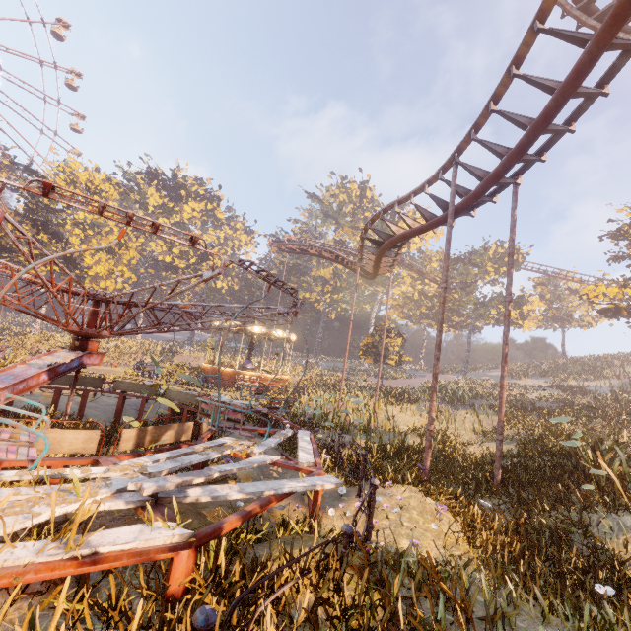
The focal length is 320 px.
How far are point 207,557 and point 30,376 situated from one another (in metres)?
4.83

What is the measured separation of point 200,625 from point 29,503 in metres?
2.30

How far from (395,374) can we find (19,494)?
157 feet

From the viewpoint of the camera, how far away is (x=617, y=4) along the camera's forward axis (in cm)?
575

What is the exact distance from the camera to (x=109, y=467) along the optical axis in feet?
14.2

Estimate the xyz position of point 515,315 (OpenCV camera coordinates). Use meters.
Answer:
(26.28, -0.06, 41.53)

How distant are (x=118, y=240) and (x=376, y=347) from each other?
1287 inches

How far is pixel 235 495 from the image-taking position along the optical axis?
4211 mm

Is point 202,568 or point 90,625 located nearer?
point 90,625

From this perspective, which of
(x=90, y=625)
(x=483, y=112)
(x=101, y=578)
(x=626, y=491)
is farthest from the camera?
(x=483, y=112)

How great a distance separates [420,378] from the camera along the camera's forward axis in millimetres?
47906

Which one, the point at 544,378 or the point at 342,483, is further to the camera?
the point at 544,378

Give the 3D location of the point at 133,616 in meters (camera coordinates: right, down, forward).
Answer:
(-1.60, 2.65, 2.78)

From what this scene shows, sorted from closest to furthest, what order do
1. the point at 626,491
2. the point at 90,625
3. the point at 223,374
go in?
the point at 90,625, the point at 626,491, the point at 223,374

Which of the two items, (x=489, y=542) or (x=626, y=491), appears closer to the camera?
(x=489, y=542)

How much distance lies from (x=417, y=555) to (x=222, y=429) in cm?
308

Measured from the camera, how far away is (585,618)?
122 inches

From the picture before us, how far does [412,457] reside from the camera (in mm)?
11648

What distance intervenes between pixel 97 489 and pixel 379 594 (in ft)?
10.7

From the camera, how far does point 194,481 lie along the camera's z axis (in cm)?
405

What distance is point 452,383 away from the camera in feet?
119

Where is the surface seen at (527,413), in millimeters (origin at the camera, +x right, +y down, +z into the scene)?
(13627, 6292, 20234)

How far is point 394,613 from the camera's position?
113 inches
